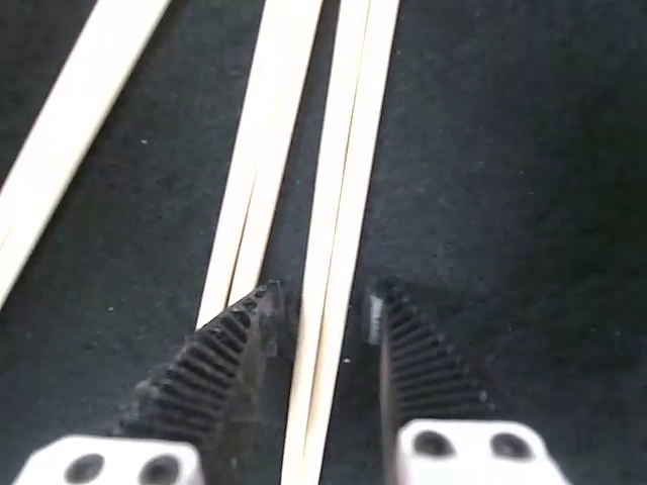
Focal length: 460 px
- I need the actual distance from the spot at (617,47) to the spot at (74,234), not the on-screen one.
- 133 millimetres
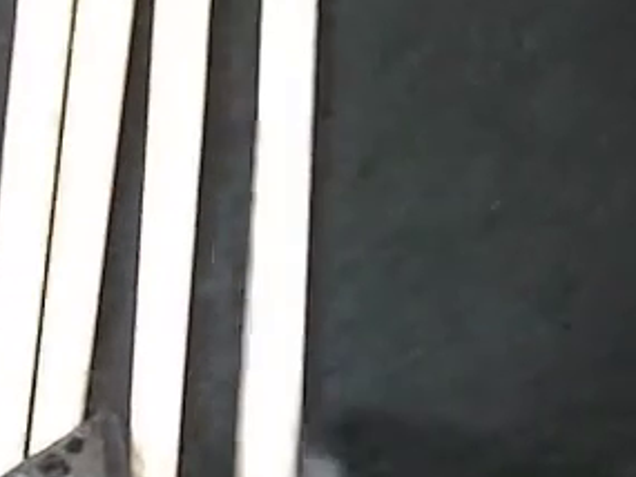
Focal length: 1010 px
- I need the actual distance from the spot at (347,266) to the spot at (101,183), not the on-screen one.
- 29 millimetres
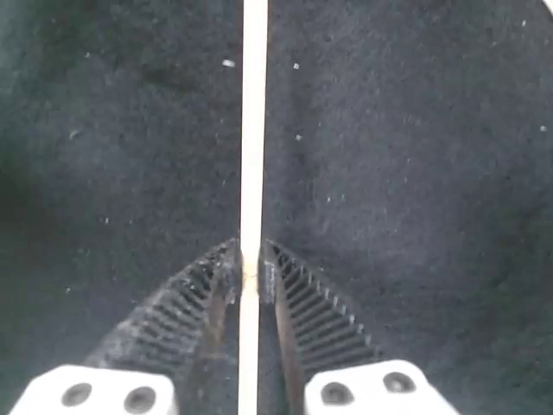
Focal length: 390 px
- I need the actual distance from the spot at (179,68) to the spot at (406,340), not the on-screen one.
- 131 millimetres
